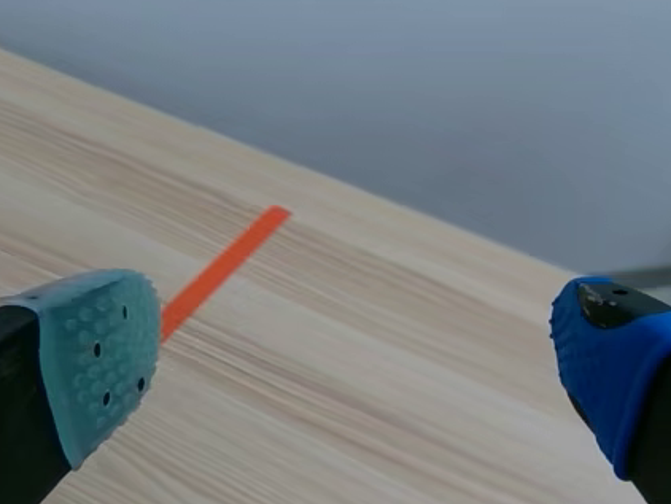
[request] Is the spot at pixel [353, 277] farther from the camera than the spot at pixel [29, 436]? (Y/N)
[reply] Y
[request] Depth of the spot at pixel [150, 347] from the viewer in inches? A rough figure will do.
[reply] 5 in
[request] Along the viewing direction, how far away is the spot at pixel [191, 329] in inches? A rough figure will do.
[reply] 17 in
